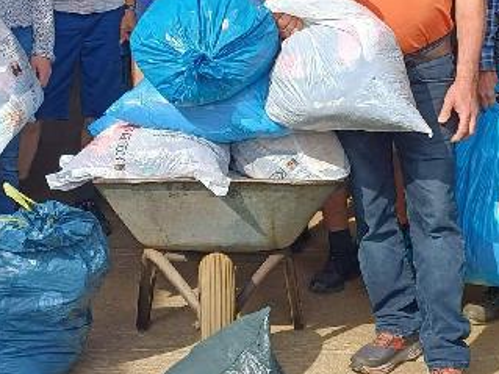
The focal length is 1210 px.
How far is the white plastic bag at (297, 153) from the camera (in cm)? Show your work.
Edges: (231, 156), (346, 157)
True size: about 35.5 cm
Size in the image = sqrt((346 - 231)^2 + (157 - 156)^2) = 115 px
Distance from the camera = focal length * true size / size in the image = 1210 * 35.5 / 115 = 373.5 cm
